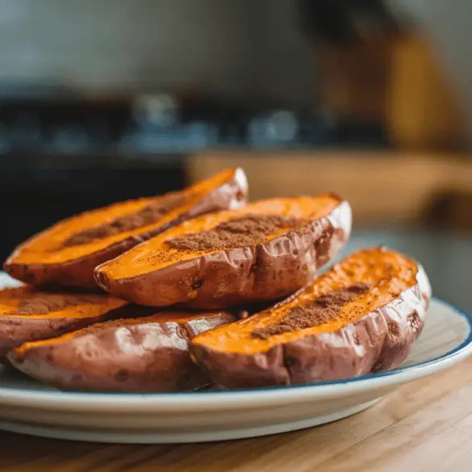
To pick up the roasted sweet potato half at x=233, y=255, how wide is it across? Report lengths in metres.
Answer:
0.046 m
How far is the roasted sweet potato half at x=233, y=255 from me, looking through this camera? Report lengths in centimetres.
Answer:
55.3 cm
